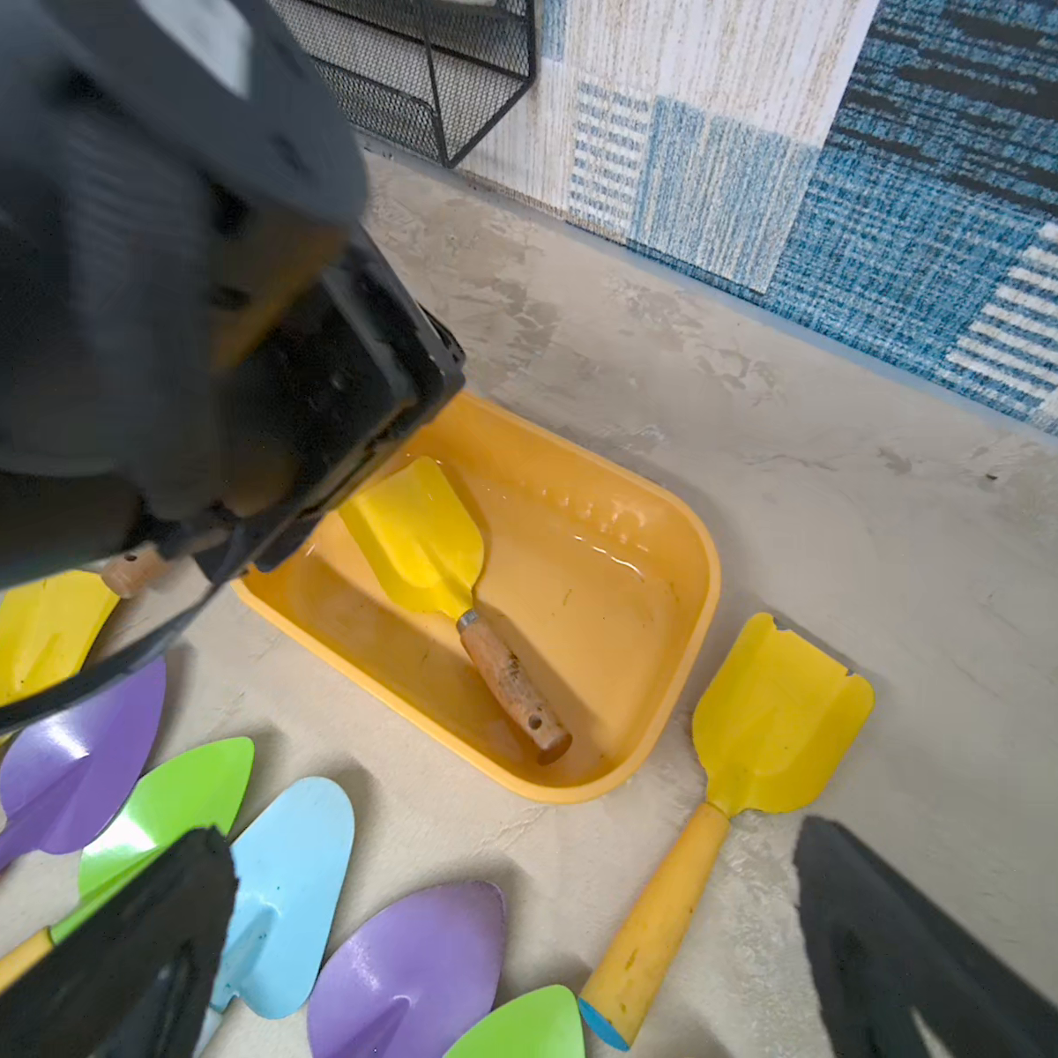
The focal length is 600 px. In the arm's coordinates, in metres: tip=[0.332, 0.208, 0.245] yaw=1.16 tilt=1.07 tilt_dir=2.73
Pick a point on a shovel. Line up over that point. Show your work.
Shovel: at (460, 587)
Spot straight below the gripper: (509, 930)
Offset right in the image ≈ -0.030 m
Offset up in the image ≈ 0.160 m
Image right, in the arm's axes = (cos(yaw), sin(yaw)) = (cos(1.16), sin(1.16)) = (0.399, 0.917)
Image up, in the arm's axes = (-sin(yaw), cos(yaw)) = (-0.917, 0.399)
Move = offset right * image right + offset up * image up = -0.030 * (0.399, 0.917) + 0.160 * (-0.917, 0.399) = (-0.159, 0.036) m
Goal = tip + move = (0.332, 0.208) + (-0.159, 0.036) = (0.173, 0.244) m
Length of the move = sqrt((-0.159)^2 + 0.036^2) = 0.163 m
Lined up before the move (within 0.02 m)? 0.163 >= 0.02, so no
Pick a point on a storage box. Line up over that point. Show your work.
Storage box: at (711, 587)
Spot straight below the gripper: (509, 930)
Offset right in the image ≈ 0.103 m
Offset up in the image ≈ 0.139 m
Image right, in the arm's axes = (cos(yaw), sin(yaw)) = (cos(1.16), sin(1.16)) = (0.399, 0.917)
Image up, in the arm's axes = (-sin(yaw), cos(yaw)) = (-0.917, 0.399)
Move = offset right * image right + offset up * image up = 0.103 * (0.399, 0.917) + 0.139 * (-0.917, 0.399) = (-0.086, 0.150) m
Goal = tip + move = (0.332, 0.208) + (-0.086, 0.150) = (0.246, 0.358) m
Length of the move = sqrt((-0.086)^2 + 0.150^2) = 0.173 m
Lined up before the move (within 0.02 m)? 0.173 >= 0.02, so no
